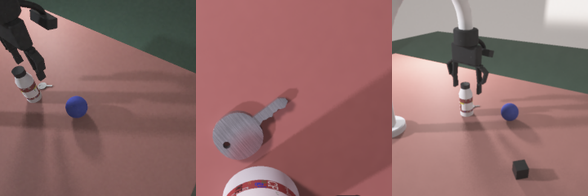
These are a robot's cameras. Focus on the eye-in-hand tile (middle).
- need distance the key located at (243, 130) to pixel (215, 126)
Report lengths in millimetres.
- 15 mm.
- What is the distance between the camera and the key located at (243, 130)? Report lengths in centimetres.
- 17.6 cm.
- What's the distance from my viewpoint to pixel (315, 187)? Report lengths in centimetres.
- 19.3 cm.
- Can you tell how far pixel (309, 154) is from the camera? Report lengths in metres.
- 0.187 m.
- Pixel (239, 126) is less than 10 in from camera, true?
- Yes.
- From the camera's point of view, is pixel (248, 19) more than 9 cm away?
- Yes.
